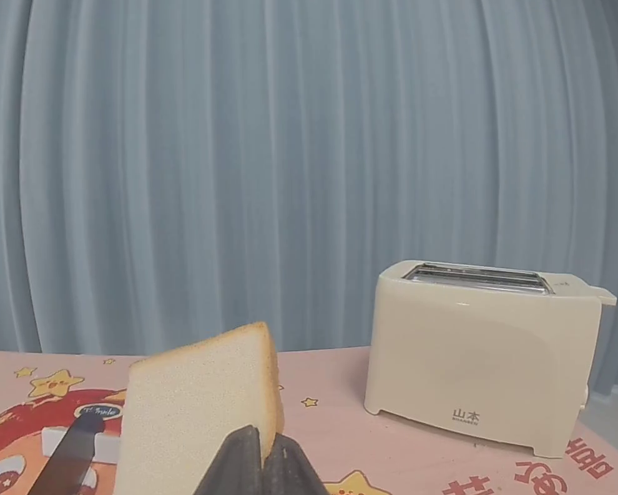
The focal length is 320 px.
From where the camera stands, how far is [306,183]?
0.976m

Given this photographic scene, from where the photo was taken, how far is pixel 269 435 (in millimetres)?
81

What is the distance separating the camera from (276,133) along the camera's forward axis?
3.060ft

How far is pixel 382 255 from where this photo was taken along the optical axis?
41.72 inches

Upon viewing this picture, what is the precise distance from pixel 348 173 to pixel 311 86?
0.287 meters

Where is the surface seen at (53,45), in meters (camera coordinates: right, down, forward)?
(-0.801, -0.683, 0.767)

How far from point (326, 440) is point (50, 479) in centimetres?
24.8

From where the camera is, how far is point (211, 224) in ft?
3.039

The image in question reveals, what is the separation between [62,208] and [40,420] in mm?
831

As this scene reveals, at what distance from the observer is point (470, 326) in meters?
0.282

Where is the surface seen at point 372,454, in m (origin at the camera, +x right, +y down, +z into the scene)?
(0.066, 0.196, 0.277)

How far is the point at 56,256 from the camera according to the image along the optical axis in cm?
85.6

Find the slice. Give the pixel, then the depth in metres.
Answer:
[195, 439], 0.085 metres

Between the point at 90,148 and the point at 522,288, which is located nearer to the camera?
the point at 522,288

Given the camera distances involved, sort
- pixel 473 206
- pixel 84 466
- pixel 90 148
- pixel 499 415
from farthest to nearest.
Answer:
pixel 473 206
pixel 90 148
pixel 499 415
pixel 84 466

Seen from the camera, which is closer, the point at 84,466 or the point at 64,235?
the point at 84,466

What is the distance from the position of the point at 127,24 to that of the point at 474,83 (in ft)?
3.837

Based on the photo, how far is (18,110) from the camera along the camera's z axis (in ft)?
2.539
